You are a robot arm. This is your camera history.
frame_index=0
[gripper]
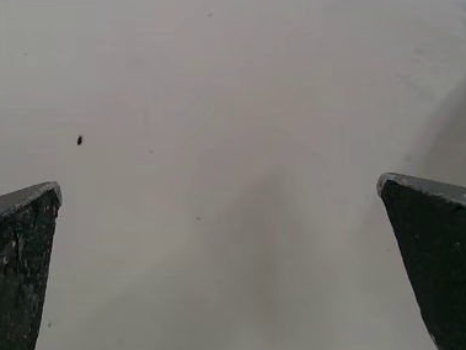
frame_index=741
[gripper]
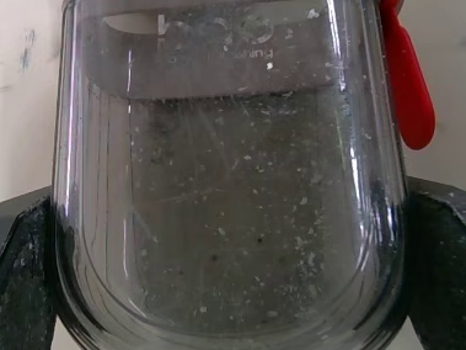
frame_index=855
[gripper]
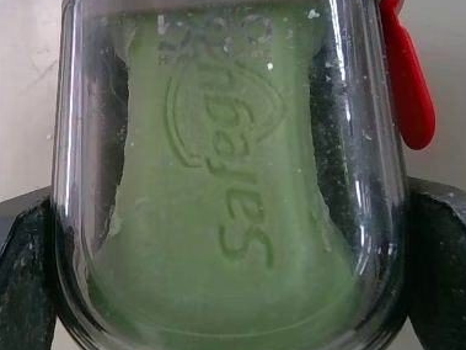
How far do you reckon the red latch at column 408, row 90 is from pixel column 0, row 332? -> 79 mm
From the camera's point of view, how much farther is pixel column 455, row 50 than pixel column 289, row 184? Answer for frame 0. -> 41 mm
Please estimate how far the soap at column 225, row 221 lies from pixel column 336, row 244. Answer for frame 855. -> 18 mm
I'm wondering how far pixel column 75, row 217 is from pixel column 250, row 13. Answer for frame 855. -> 48 mm
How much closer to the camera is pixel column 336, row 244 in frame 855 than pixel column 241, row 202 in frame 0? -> 72 mm
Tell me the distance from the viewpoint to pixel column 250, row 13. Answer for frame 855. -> 88 mm
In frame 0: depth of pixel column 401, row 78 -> 187 mm
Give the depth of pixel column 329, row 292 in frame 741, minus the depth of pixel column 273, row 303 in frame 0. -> -48 mm
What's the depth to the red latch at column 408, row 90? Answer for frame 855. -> 92 mm
